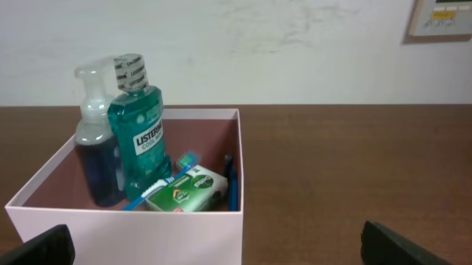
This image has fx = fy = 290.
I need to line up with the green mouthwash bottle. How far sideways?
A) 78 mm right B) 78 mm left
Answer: B)
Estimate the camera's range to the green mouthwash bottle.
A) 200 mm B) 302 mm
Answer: B)
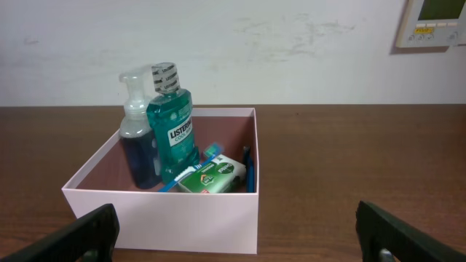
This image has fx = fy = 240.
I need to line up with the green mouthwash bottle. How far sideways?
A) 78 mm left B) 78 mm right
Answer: A)
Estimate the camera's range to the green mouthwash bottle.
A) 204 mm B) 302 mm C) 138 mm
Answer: B)
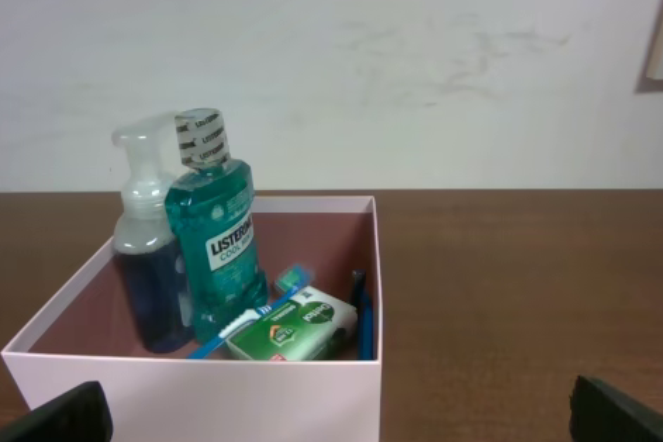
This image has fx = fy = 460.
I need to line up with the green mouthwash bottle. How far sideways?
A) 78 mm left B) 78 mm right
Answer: A)
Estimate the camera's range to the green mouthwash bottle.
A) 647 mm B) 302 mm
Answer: B)
